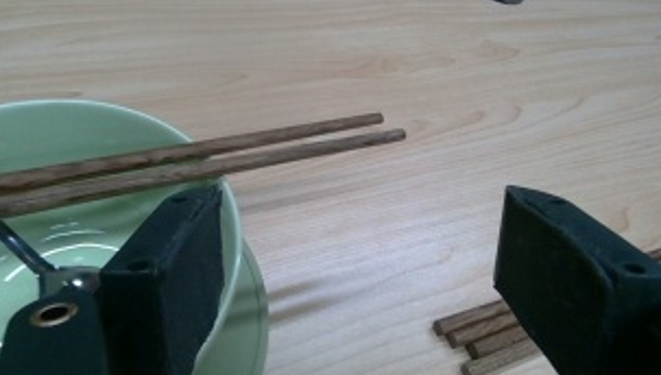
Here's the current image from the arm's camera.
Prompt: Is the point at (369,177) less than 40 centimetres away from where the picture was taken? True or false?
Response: True

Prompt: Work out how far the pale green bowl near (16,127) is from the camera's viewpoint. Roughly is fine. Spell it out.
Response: Sixteen centimetres

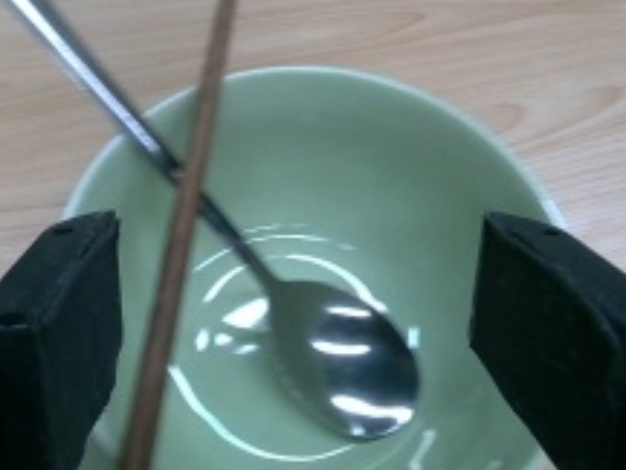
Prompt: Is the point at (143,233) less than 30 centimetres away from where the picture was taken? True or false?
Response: True

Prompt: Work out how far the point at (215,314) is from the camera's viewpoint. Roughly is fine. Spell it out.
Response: Twenty centimetres

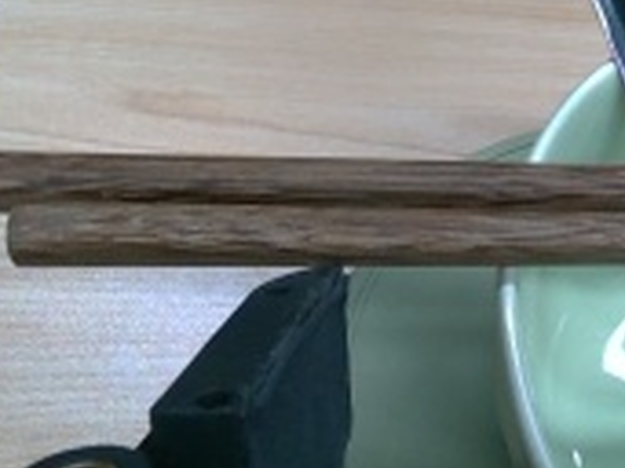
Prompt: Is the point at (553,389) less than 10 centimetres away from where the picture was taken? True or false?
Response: False

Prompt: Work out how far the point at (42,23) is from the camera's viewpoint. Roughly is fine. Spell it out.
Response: Twenty-two centimetres

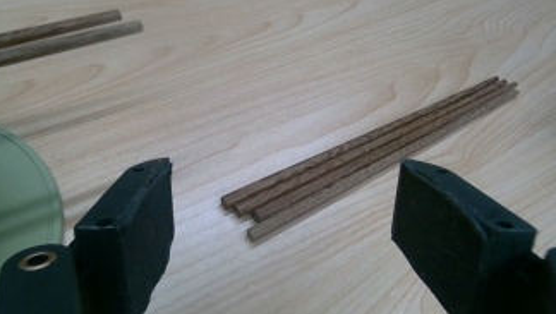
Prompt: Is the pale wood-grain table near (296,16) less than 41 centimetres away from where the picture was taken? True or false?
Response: True

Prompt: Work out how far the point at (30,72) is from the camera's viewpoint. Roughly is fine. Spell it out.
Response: Twenty-two centimetres

